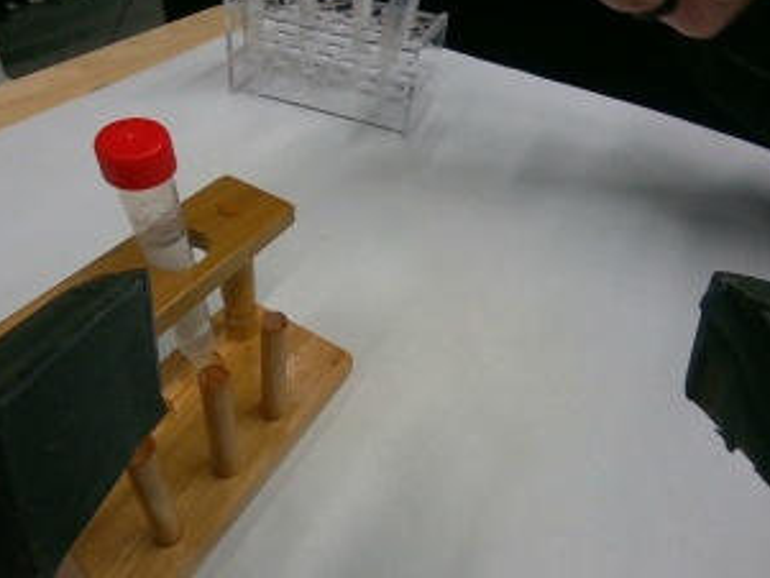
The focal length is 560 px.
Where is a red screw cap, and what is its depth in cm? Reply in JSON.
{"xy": [134, 154], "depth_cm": 15.1}
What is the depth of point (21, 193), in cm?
33.8
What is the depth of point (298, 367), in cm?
24.7
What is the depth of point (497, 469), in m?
0.236
